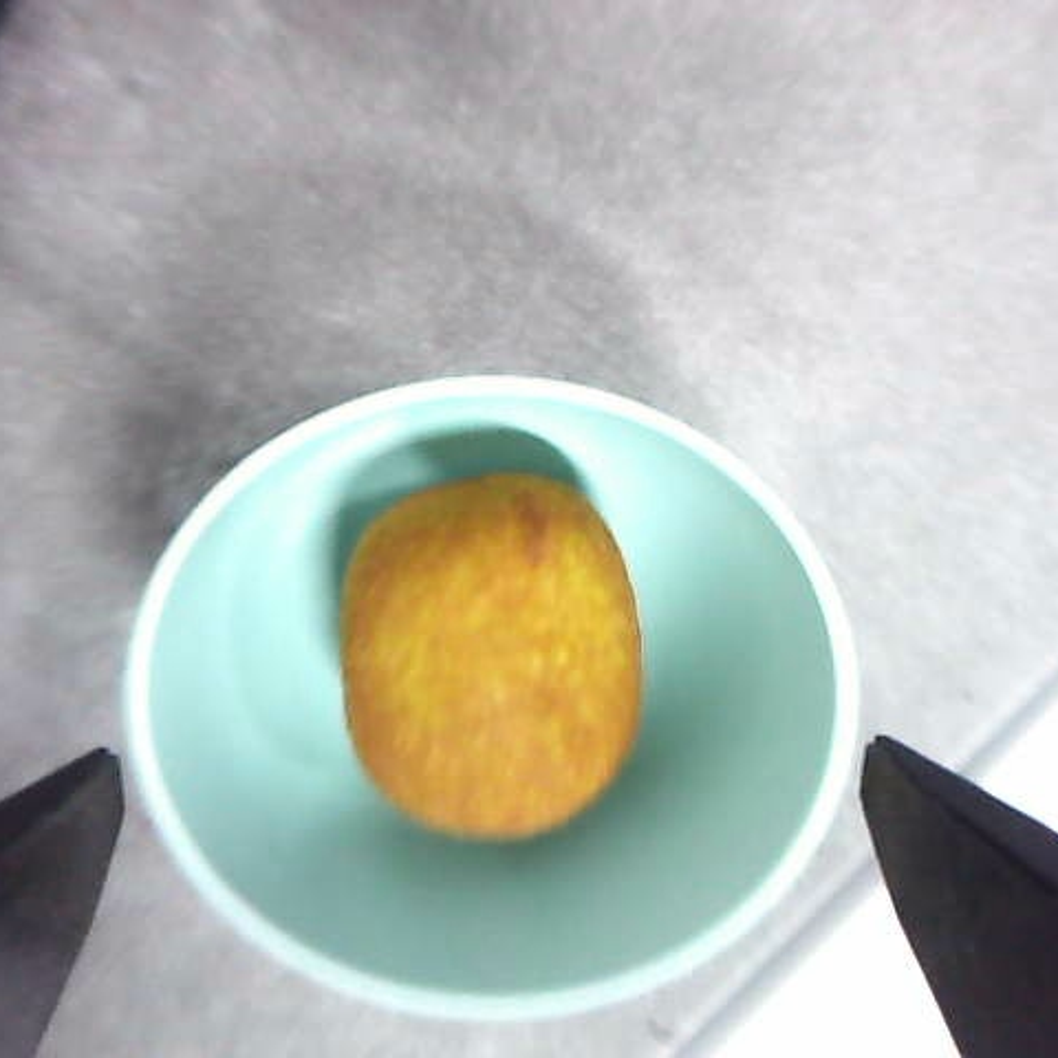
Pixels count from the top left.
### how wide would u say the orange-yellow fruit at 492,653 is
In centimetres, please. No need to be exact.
~6 centimetres

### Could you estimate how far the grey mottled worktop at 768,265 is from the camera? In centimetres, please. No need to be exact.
~20 centimetres

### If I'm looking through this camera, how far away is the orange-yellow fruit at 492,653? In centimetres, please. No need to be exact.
~18 centimetres

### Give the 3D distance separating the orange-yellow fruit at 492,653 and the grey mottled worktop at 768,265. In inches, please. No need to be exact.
~4 inches

